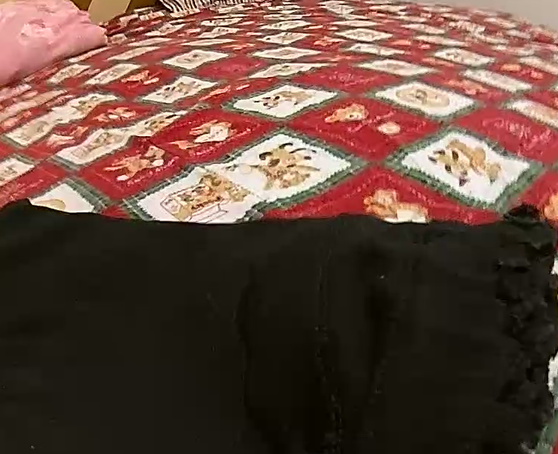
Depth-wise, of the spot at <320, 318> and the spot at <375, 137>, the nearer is the spot at <320, 318>.
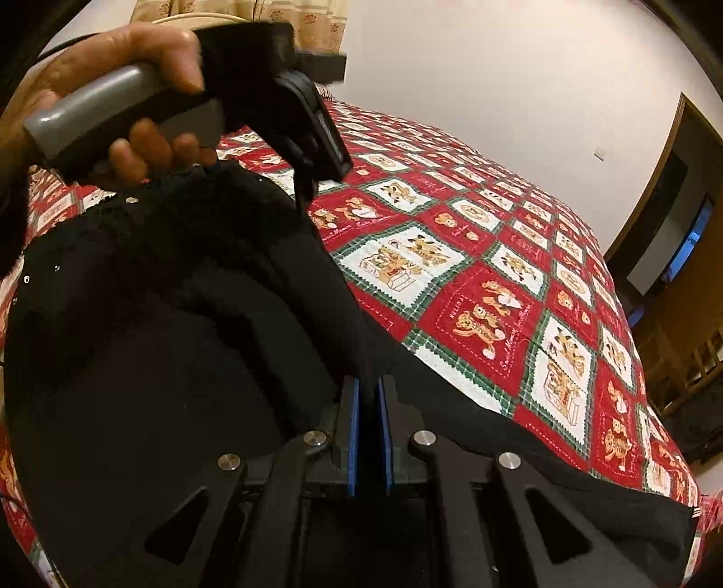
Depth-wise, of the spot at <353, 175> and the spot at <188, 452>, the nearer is the spot at <188, 452>.
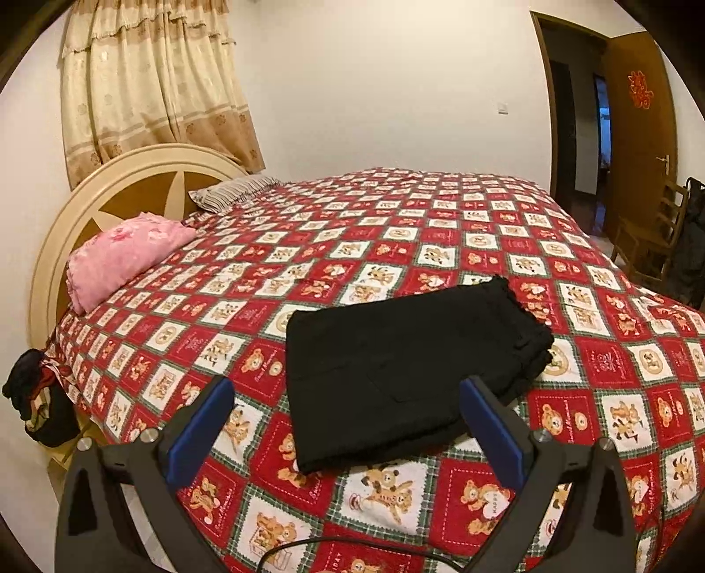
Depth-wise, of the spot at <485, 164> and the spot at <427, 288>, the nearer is the spot at <427, 288>.
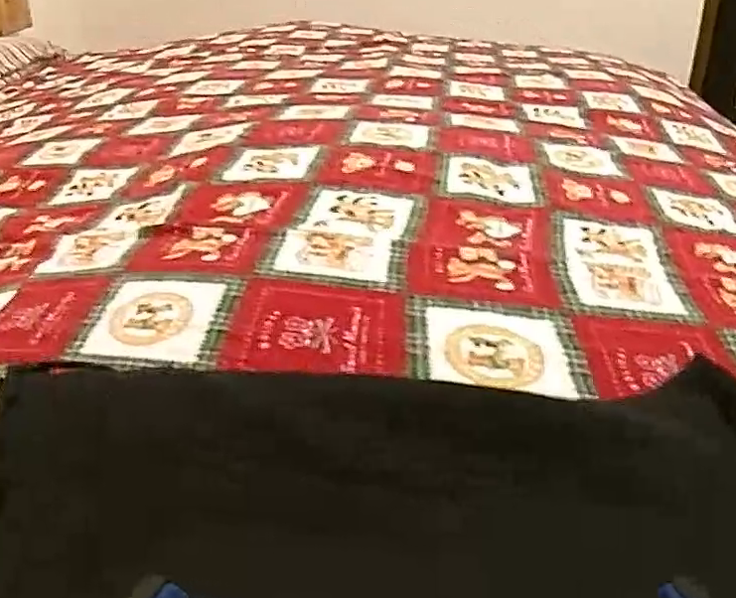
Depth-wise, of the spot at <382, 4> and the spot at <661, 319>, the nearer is the spot at <661, 319>.
